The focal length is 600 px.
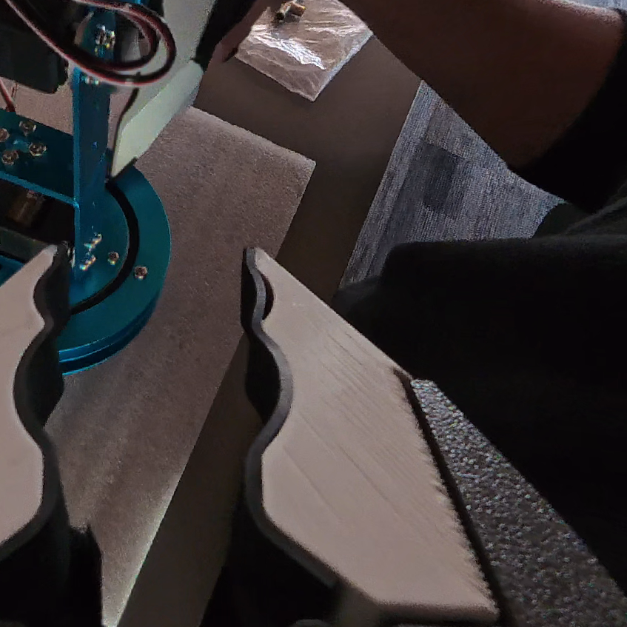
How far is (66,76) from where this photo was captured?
0.151 metres

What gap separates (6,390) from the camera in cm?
8.1

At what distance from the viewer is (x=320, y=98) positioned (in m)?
0.456

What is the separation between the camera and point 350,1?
357 millimetres

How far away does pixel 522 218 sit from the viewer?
2.074 metres

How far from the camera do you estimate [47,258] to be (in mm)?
115

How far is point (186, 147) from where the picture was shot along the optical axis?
0.390 metres

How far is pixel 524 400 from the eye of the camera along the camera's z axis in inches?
10.70

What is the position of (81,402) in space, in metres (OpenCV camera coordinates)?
(-0.123, 0.047, 0.294)

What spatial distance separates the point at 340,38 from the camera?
0.486 meters
